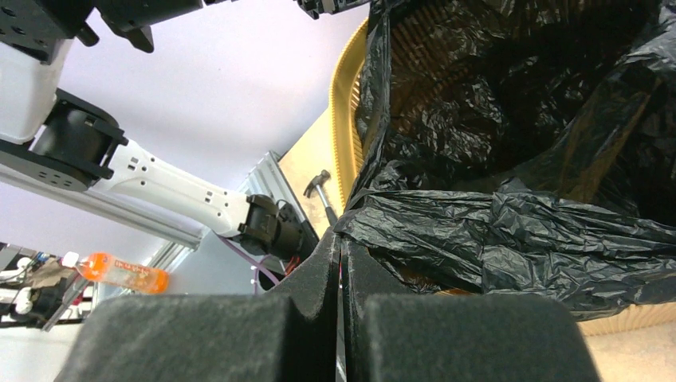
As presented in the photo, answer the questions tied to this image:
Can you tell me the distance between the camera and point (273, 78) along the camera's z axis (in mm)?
754

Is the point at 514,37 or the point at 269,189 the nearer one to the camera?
the point at 514,37

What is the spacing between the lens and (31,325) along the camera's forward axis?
1331mm

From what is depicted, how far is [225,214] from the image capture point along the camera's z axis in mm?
508

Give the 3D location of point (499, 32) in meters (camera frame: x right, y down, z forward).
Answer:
(0.132, -0.139, 0.291)

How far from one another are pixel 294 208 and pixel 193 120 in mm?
289

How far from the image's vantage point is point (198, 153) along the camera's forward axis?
2.575ft

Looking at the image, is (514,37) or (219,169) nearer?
(514,37)

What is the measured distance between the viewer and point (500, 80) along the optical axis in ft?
1.04

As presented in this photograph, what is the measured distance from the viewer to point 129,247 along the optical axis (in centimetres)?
94.7

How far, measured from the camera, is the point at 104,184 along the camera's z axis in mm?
414

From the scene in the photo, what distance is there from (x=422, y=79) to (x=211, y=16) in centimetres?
51.9

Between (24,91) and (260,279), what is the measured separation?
0.46 metres

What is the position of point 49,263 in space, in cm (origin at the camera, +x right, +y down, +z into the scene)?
(-110.8, 25.5, 128.2)

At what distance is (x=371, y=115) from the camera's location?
215 millimetres

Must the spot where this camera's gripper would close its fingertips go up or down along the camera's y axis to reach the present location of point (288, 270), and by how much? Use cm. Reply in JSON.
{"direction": "down", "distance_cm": 11.1}

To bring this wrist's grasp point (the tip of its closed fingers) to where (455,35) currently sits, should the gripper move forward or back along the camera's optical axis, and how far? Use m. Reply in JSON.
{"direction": "forward", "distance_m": 0.139}

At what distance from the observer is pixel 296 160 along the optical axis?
78.5 cm

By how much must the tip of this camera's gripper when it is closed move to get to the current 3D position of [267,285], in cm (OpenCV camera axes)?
(-14.2, 14.1, 49.6)

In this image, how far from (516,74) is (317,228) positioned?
432 mm

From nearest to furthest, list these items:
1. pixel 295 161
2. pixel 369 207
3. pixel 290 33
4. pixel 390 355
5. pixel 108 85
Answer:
1. pixel 390 355
2. pixel 369 207
3. pixel 108 85
4. pixel 290 33
5. pixel 295 161

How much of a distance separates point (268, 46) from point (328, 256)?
704mm

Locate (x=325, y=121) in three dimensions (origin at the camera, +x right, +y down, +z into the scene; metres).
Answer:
(-0.042, -0.168, 0.780)

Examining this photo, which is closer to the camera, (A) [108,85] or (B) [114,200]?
(A) [108,85]

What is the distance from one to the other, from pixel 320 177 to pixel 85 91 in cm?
45.6

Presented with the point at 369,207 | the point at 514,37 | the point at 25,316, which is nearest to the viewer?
the point at 369,207

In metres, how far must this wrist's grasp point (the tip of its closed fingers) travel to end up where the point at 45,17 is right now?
0.21
